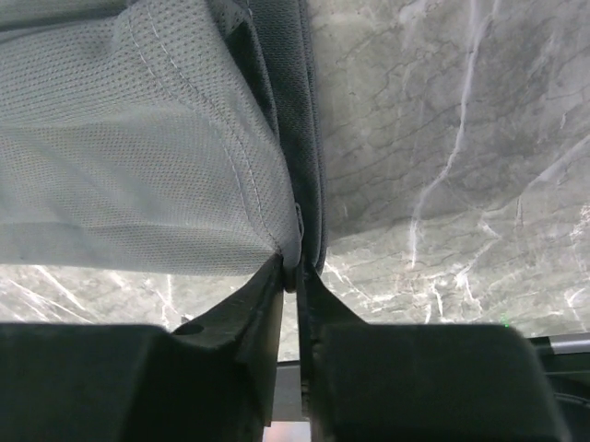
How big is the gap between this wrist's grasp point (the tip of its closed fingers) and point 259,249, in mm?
16

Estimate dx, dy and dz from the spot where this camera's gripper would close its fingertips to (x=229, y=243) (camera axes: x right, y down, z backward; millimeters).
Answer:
(-27, -8, -12)

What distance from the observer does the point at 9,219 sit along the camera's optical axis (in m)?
0.179

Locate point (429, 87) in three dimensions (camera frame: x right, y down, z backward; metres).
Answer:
(0.035, -0.036, -0.099)

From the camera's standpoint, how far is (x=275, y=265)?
134 millimetres

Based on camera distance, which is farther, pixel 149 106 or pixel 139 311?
pixel 139 311

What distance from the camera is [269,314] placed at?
0.382 feet

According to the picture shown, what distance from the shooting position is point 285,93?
10.6 centimetres

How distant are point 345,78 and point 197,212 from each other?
80 millimetres

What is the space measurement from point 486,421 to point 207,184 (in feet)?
0.400

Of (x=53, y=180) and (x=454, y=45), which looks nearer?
(x=454, y=45)

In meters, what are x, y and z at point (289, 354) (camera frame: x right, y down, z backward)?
(-0.009, 0.094, -0.250)

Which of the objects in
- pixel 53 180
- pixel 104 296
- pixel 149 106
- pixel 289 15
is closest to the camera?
pixel 289 15

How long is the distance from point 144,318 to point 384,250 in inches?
7.04

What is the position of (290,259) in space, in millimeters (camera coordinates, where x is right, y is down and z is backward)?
(-5, 16, -144)

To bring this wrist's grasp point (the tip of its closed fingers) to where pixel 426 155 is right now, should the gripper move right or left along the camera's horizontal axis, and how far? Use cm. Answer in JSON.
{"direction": "right", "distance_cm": 4.5}

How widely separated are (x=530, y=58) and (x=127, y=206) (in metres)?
0.152

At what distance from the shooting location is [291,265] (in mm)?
145

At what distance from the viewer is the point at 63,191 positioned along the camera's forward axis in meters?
0.156

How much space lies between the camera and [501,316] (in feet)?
0.571

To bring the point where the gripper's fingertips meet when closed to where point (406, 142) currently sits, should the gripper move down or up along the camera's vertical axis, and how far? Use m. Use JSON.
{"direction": "up", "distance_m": 0.043}

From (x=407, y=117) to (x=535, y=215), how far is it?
0.061 meters

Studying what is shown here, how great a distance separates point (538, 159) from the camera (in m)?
0.110

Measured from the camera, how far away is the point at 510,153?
0.361ft

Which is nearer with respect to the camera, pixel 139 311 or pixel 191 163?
pixel 191 163

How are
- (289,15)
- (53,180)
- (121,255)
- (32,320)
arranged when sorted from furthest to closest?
(32,320)
(121,255)
(53,180)
(289,15)

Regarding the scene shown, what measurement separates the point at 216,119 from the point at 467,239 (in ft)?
0.337
